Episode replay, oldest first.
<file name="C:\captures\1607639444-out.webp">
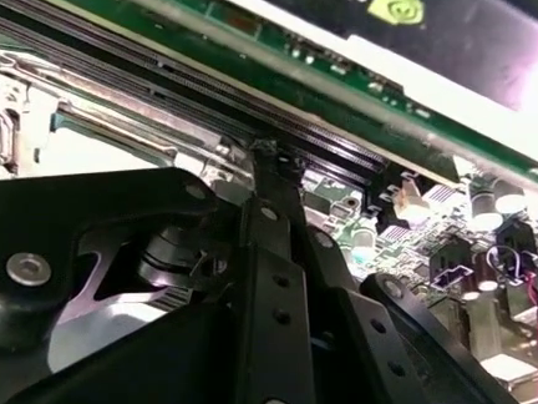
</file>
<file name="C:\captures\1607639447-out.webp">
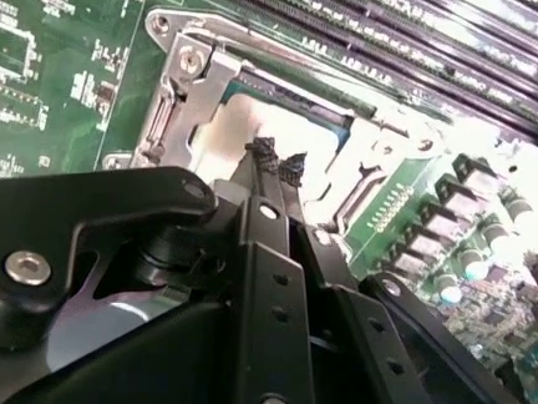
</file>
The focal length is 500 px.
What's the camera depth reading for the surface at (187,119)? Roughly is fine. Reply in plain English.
16 centimetres or so.
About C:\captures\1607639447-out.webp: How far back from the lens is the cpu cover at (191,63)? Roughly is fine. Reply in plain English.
15 centimetres from the camera.
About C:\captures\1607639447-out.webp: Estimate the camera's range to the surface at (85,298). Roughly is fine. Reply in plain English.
Around 9 centimetres.
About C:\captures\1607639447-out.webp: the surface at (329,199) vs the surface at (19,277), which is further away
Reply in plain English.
The surface at (329,199).
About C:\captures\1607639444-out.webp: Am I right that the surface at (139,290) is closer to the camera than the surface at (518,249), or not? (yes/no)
yes
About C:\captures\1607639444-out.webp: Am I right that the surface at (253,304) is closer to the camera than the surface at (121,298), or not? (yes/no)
yes
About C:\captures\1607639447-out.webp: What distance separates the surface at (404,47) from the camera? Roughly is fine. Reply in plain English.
15 centimetres, roughly.
